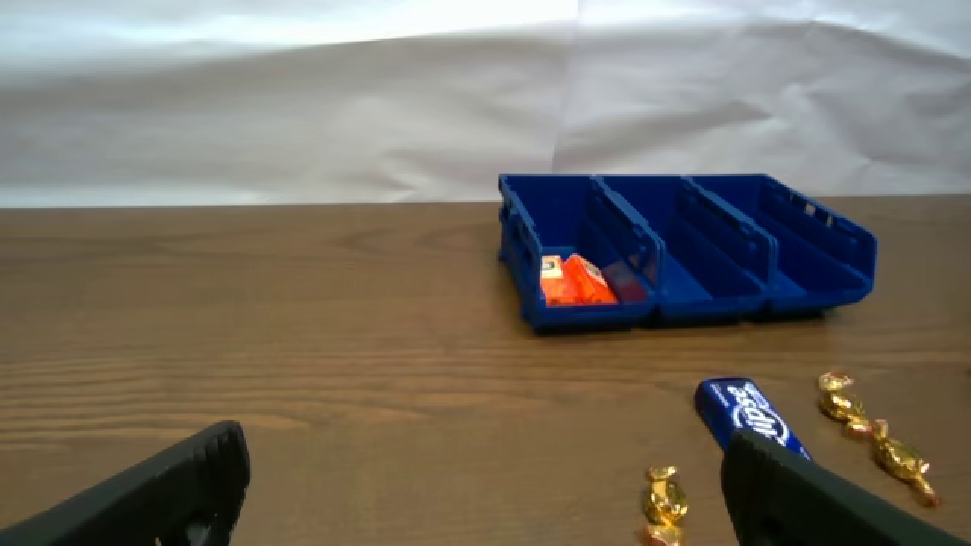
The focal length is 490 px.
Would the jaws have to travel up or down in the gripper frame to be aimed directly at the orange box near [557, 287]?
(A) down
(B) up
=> A
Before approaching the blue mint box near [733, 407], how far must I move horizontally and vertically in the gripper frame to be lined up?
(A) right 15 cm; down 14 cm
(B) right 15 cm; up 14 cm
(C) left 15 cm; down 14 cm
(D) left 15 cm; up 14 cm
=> A
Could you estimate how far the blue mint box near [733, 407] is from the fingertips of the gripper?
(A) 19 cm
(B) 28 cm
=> B
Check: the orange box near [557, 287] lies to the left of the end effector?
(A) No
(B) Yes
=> A
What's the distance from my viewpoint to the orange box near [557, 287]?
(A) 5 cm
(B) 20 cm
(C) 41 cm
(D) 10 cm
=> C
